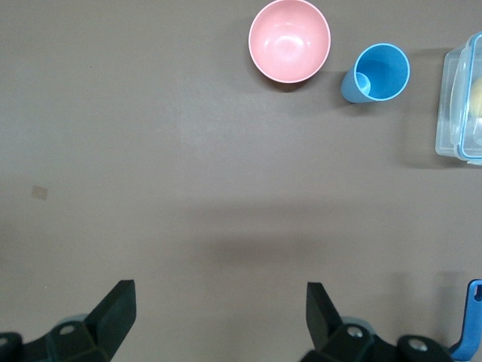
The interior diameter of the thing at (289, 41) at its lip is 12.9 centimeters.
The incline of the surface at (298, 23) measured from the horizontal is 42 degrees.
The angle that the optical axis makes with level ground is 84 degrees.
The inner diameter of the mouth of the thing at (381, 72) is 7.6 centimeters.
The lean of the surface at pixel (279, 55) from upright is 84 degrees.
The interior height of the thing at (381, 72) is 10.2 centimeters.
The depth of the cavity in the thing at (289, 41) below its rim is 3.9 centimeters.
